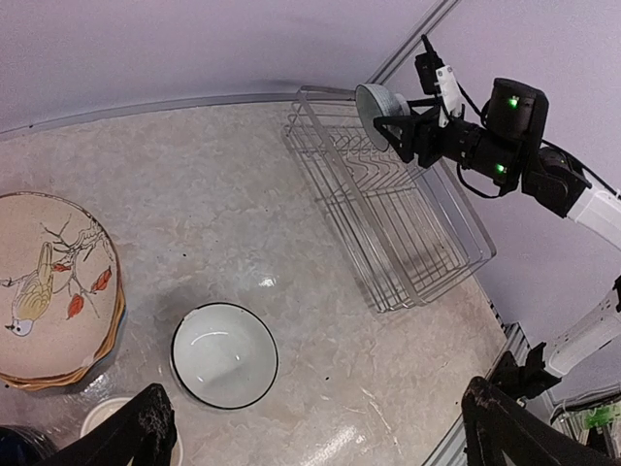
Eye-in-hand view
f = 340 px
Input: Does pixel (464, 270) sit beyond the 90 cm mark from the camera?
Output: No.
Input: From the camera, how far is pixel (87, 186)? Tell me briefly.
Output: Seen from the camera, pixel (87, 186) lies at a depth of 38.4 cm.
Input: I'd like the distance from the camera to pixel (233, 402). Tell me briefly.
Output: From the lens, pixel (233, 402) is about 33.6 cm away.
Input: Which sits closer to the camera, pixel (16, 185) or pixel (473, 392), in this frame? Tell me briefly.
Output: Of pixel (16, 185) and pixel (473, 392), the one in front from the camera's view is pixel (473, 392).
